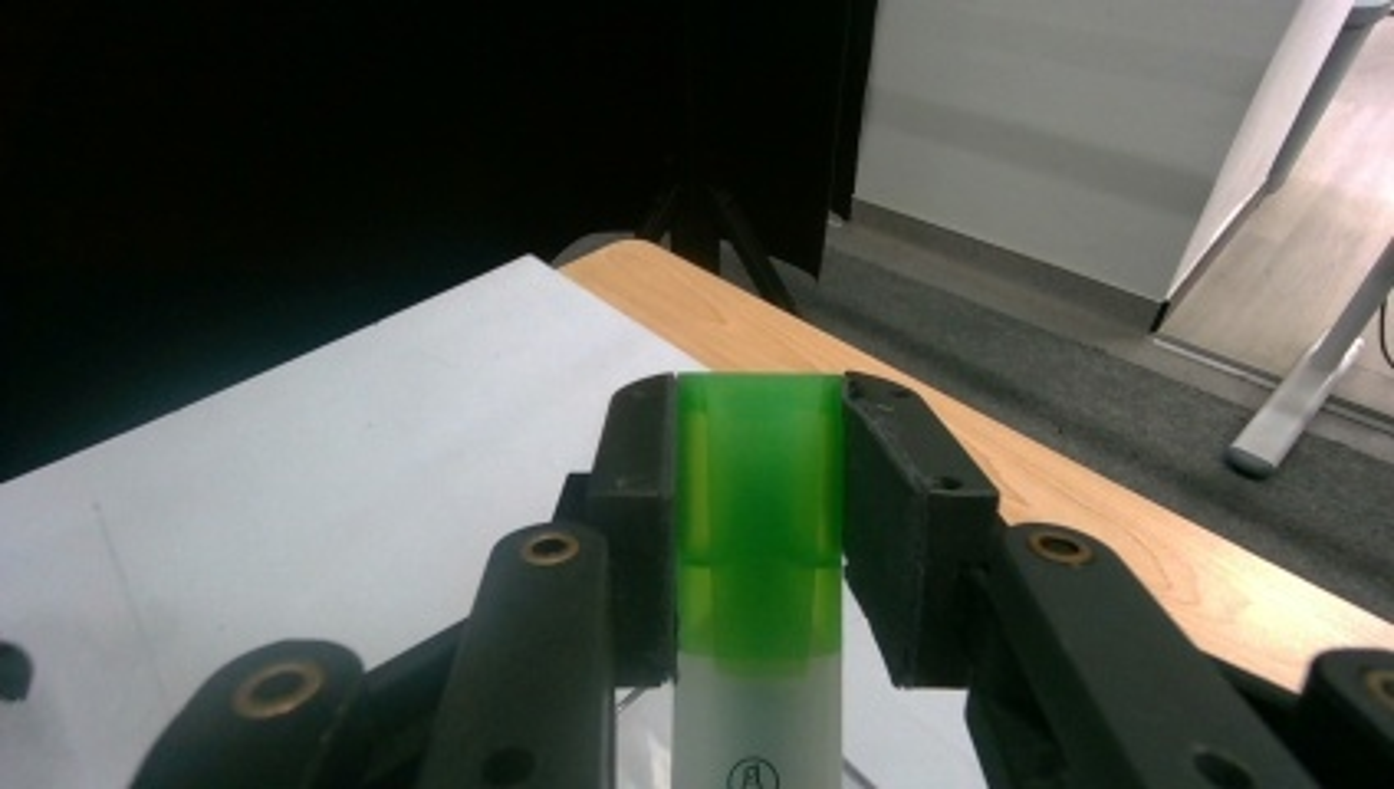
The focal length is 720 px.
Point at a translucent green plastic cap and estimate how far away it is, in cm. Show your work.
Location: (757, 419)
Endpoints: (759, 376), (759, 672)
Size in the image = 672 - 376 = 296 px
Physical size ~ 3.5 cm
Depth = focal length * physical size / size in the image = 720 * 3.5 / 296 = 8.5 cm
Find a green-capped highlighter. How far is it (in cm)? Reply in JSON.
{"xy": [757, 708], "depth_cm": 8.1}
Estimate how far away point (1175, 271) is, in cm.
138.5
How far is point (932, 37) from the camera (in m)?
1.502
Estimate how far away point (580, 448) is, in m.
0.380
